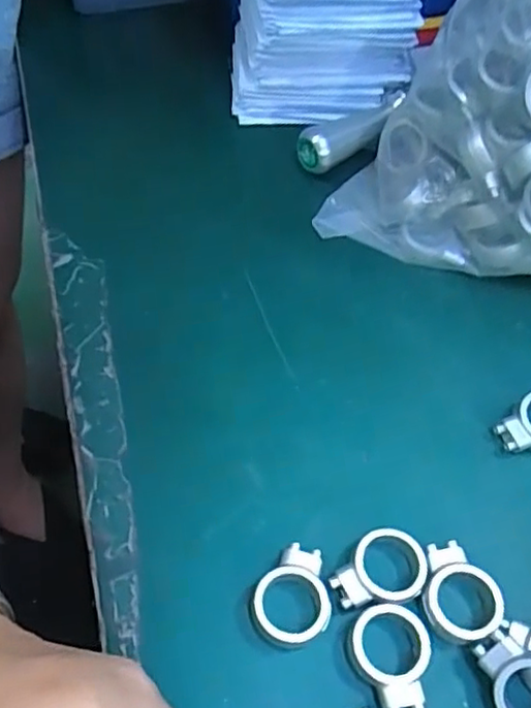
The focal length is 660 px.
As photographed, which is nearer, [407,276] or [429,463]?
[429,463]

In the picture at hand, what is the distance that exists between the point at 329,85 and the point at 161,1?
0.150 m

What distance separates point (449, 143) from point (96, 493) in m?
0.208

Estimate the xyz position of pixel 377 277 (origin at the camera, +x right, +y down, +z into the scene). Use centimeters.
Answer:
(5.2, -3.6, 31.7)

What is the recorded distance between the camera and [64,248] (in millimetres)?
317

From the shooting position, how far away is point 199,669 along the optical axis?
0.714 ft

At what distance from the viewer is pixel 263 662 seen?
220 millimetres

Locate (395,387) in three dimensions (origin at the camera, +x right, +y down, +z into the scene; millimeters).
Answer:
(55, 15, 284)

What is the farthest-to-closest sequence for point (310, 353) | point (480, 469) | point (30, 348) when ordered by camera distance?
point (30, 348) > point (310, 353) > point (480, 469)

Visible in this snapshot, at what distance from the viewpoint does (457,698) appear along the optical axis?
0.216 m

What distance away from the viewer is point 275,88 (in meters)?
0.353

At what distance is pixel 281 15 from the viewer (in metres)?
0.318

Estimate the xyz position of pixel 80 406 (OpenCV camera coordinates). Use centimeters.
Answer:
(-7.6, 2.2, 26.9)

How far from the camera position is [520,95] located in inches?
10.17

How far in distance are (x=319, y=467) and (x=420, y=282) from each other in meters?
0.108

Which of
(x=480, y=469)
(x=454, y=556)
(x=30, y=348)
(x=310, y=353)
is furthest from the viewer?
(x=30, y=348)

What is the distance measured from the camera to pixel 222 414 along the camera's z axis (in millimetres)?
274

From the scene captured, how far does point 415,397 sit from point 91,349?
140mm

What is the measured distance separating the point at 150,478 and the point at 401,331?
0.129m

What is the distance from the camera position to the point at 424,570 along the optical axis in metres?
0.231

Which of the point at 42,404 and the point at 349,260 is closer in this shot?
the point at 349,260

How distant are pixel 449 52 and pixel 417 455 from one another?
170 mm
